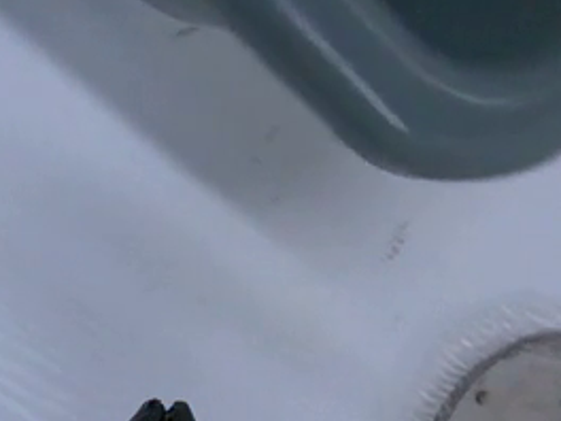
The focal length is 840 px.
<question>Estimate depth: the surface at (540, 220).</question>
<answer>37.2 centimetres</answer>
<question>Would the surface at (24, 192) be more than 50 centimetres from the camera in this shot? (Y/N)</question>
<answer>N</answer>
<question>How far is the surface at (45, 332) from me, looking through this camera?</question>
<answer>26.9 centimetres</answer>
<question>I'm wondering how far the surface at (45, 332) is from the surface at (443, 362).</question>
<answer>17.3 centimetres</answer>
